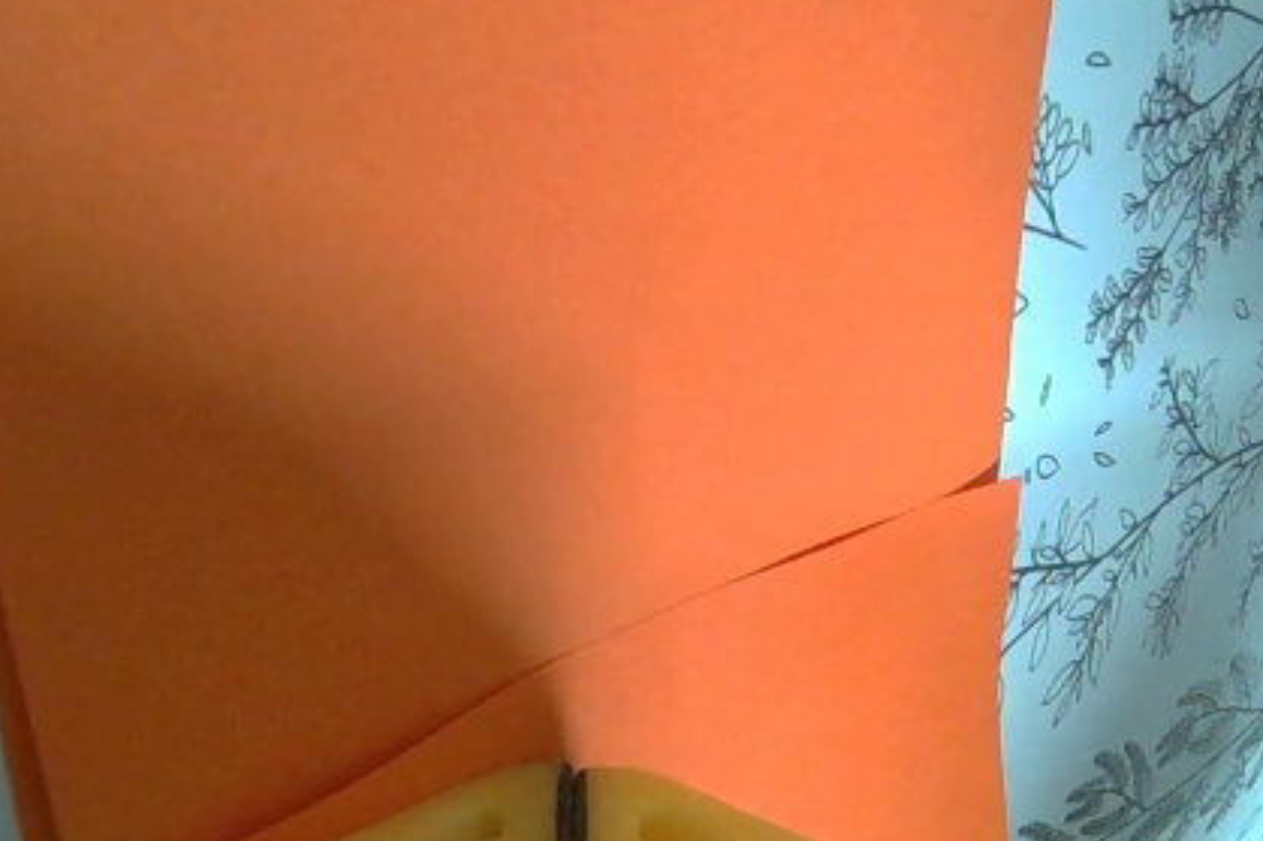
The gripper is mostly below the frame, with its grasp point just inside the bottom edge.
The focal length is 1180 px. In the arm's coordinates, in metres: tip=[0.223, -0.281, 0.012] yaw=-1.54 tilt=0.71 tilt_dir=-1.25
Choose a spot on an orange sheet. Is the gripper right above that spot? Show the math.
Orange sheet: at (456, 107)
Going straight down, the gripper lands at: (553, 817)
Gap right in the image ≈ -0.008 m
Gap up in the image ≈ 0.055 m
Image right, in the arm's axes = (cos(yaw), sin(yaw)) = (cos(-1.54), sin(-1.54)) = (0.031, -1.000)
Image up, in the arm's axes = (-sin(yaw), cos(yaw)) = (1.000, 0.031)
Move = gap right * image right + gap up * image up = -0.008 * (0.031, -1.000) + 0.055 * (1.000, 0.031) = (0.055, 0.010) m
Target = tip + move = (0.223, -0.281) + (0.055, 0.010) = (0.278, -0.271) m
Distance to move = sqrt(0.055^2 + 0.010^2) = 0.056 m
Lined up (within 0.02 m)? 0.056 >= 0.02, so no
